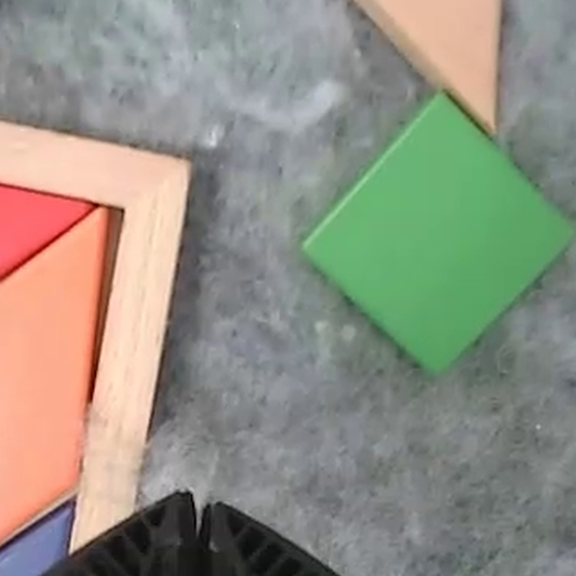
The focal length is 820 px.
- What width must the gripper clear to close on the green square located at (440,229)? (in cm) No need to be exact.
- 4 cm
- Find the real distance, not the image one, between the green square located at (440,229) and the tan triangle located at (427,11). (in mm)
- 36 mm
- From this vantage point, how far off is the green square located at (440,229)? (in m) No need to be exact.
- 0.15 m
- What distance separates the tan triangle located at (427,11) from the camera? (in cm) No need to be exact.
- 14 cm
